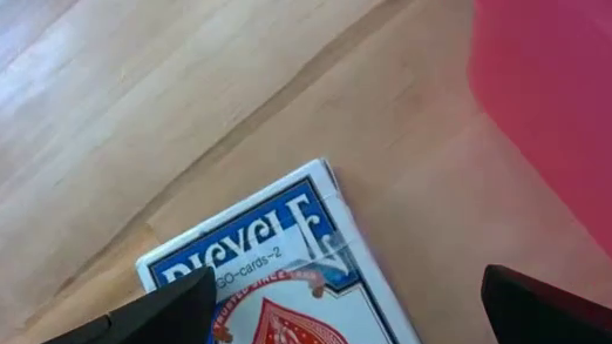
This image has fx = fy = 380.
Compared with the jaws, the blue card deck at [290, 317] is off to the left.
